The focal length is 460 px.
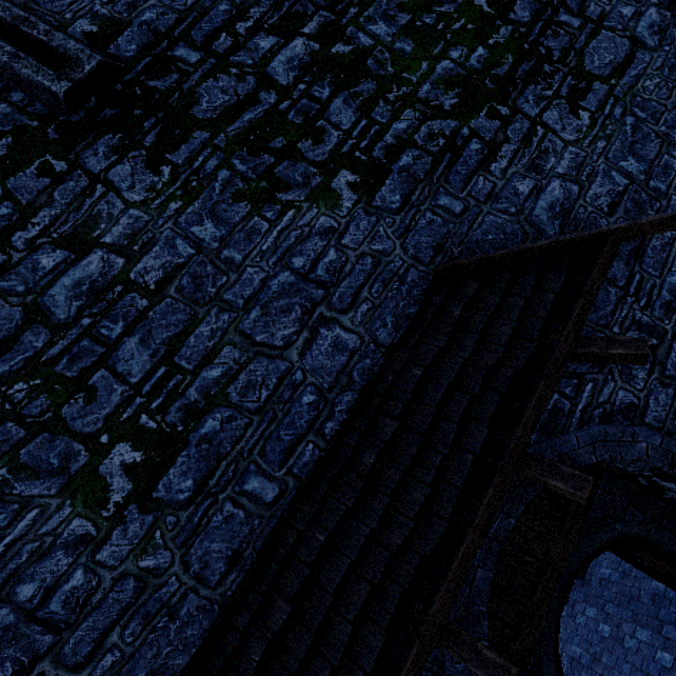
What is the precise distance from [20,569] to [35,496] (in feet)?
1.79

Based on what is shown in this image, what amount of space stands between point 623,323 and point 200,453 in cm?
438

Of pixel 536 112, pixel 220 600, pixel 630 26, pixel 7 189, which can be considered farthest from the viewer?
pixel 630 26

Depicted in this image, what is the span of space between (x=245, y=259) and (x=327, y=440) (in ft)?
6.55

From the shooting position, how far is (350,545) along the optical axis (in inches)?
138

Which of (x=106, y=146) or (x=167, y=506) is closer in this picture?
(x=167, y=506)

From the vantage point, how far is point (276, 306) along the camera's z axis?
455 cm

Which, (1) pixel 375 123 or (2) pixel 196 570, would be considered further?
(1) pixel 375 123

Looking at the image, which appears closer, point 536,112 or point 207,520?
point 207,520

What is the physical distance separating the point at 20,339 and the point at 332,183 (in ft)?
10.9

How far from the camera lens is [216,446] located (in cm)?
410

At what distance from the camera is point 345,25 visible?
5.82 m

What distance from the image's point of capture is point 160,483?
13.1 feet

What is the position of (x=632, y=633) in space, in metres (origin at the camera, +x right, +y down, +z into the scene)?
(4.74, 4.76, 6.82)

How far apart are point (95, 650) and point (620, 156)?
7163 mm

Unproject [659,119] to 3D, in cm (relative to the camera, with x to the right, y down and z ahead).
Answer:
(406, -275, 550)

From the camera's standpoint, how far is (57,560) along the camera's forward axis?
3794 mm

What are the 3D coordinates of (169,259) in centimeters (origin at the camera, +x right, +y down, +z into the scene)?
(-163, -77, 470)

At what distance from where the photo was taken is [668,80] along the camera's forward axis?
5.72m

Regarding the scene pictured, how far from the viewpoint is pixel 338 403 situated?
4.24 m

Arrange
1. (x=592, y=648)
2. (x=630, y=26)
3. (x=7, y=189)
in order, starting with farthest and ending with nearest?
(x=592, y=648) > (x=630, y=26) > (x=7, y=189)

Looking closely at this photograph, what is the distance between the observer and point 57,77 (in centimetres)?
522

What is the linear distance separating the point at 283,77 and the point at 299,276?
257 cm
